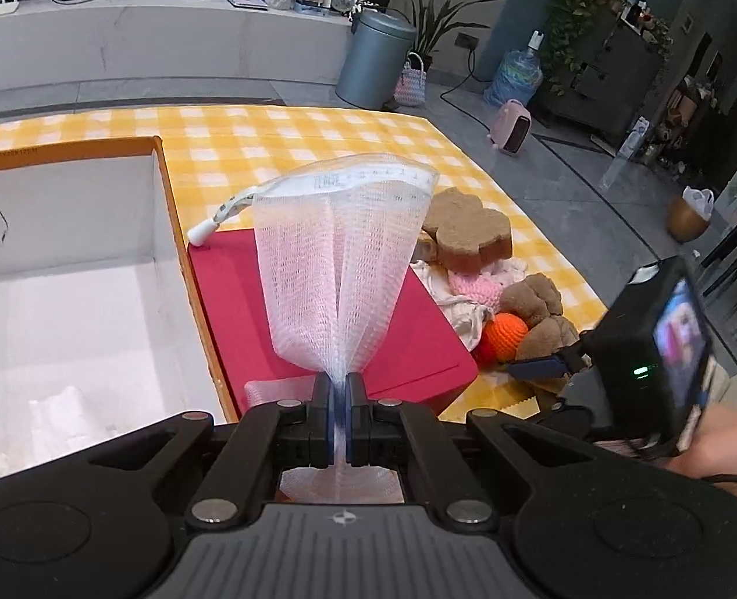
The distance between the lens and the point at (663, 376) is 6.5 inches.
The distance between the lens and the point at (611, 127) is 117.1 inches.
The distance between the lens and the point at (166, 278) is 9.9 inches.
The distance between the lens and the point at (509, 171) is 70.1 inches.
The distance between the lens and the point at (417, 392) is 7.5 inches.
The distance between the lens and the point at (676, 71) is 127.3 inches.
